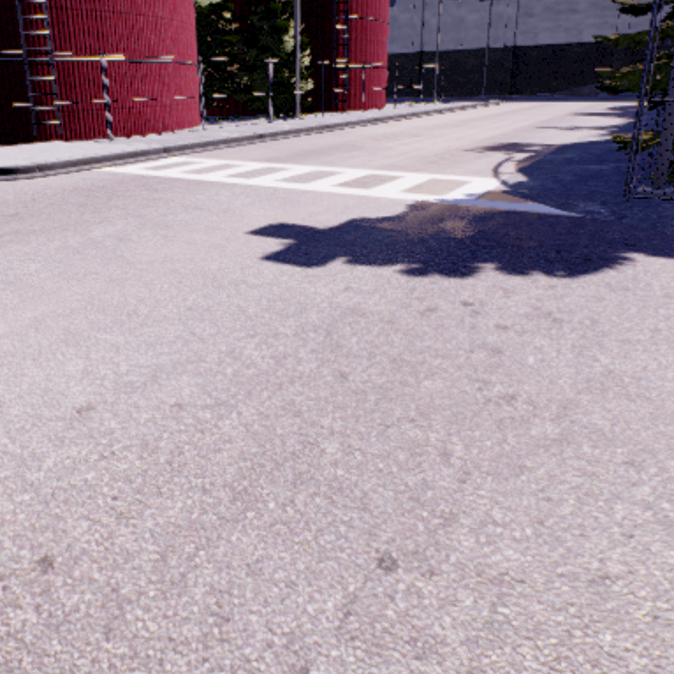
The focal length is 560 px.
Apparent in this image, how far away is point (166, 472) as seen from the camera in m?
3.01

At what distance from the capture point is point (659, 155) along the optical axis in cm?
915

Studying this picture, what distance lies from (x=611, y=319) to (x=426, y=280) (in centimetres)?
162

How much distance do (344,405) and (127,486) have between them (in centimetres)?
139

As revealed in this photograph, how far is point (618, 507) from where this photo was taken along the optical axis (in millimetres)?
2998

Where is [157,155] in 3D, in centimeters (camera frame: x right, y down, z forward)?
(-523, -528, 1526)

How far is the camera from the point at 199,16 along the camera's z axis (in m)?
28.6

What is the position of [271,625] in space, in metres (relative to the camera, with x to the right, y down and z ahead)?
(-0.26, 1.05, 2.28)

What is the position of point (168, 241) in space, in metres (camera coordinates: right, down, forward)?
(-2.23, -1.26, 7.06)

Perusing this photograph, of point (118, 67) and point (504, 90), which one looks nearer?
point (118, 67)

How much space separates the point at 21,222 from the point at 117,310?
4.43 meters

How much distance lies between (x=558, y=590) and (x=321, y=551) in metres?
0.94

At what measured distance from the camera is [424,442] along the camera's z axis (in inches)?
133

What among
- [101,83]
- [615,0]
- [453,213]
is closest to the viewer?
[453,213]

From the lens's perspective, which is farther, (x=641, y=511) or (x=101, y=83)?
(x=101, y=83)

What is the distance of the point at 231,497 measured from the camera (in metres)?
2.87

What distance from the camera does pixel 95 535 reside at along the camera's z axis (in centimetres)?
259

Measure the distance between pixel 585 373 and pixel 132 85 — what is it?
70.7ft

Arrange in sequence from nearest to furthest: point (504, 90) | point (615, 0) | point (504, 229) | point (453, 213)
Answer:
1. point (504, 229)
2. point (453, 213)
3. point (615, 0)
4. point (504, 90)

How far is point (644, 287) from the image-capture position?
229 inches

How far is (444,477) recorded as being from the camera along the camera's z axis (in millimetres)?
3112

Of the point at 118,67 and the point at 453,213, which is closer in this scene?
the point at 453,213

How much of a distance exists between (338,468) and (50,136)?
20.4 m
